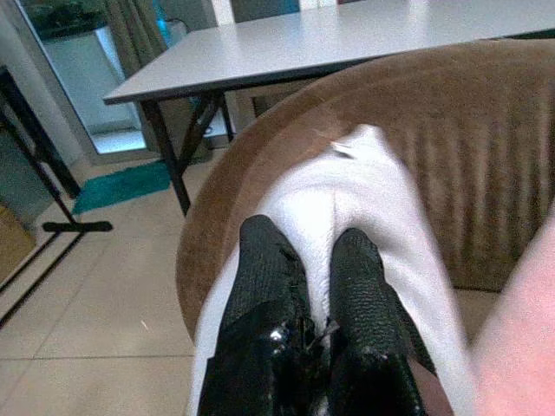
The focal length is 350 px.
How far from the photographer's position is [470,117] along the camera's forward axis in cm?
54.9

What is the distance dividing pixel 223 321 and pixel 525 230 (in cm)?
62.0

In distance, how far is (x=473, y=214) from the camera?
56.3cm

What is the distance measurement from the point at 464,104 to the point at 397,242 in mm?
537

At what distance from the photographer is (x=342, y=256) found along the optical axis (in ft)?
0.232

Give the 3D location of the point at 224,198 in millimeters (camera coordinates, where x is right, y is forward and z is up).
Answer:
(-77, 506, 8)

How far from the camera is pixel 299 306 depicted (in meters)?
0.061

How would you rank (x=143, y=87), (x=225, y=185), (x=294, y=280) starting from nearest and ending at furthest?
(x=294, y=280) < (x=225, y=185) < (x=143, y=87)

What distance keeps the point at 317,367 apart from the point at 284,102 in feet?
1.877

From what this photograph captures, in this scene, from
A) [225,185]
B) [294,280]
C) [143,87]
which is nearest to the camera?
[294,280]

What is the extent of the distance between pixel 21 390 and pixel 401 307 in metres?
1.339

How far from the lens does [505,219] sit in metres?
0.551

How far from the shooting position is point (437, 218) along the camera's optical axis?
0.575 meters

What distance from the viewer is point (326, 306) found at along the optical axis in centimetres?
6.7

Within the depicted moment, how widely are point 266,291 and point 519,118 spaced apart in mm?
616

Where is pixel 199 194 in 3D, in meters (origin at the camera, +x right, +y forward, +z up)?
(-0.120, 0.540, 0.014)

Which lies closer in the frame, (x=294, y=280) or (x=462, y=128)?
(x=294, y=280)

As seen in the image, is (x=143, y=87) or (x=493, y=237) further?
(x=143, y=87)

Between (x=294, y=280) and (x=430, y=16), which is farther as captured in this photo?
(x=430, y=16)

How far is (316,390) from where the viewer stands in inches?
2.41

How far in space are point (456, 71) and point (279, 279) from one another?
61.4 centimetres

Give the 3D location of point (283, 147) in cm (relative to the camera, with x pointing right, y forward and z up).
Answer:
(0.8, 53.9, 8.6)

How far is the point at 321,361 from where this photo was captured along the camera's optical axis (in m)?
0.062
